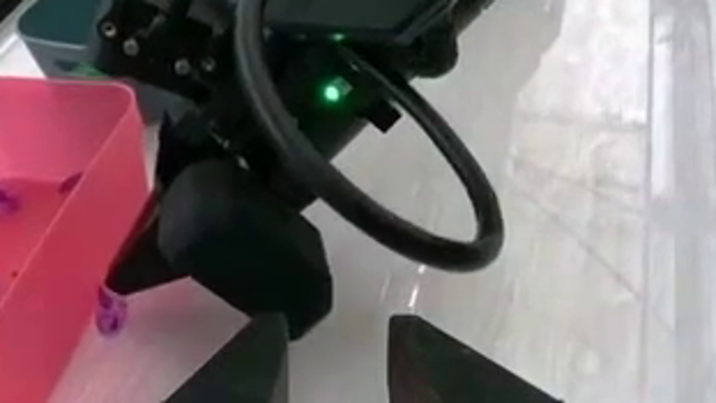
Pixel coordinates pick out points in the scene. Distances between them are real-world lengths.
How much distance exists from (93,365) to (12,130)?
149 mm

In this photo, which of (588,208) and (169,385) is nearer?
(169,385)

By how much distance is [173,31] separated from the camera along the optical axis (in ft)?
0.830

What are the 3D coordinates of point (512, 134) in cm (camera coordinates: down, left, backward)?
(-3.6, -8.1, -41.5)

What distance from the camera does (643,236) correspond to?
358 mm

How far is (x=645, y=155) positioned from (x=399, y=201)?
12.7cm

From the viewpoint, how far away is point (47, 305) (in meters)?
0.297

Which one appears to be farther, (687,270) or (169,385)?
(687,270)

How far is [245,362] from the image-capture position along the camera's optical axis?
8.6 centimetres

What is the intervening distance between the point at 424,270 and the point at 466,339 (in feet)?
0.135

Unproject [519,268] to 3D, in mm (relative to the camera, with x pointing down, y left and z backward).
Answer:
(30, -72, -348)

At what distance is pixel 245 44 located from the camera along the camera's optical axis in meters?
0.190

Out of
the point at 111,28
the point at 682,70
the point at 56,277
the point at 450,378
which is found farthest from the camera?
the point at 682,70

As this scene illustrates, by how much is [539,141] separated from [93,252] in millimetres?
237

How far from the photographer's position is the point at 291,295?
0.782 feet

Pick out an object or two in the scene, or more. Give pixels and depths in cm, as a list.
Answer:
- purple trinket [111, 312]: 33.9 cm

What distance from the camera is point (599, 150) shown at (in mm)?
402

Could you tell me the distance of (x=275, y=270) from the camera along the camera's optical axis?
0.765ft
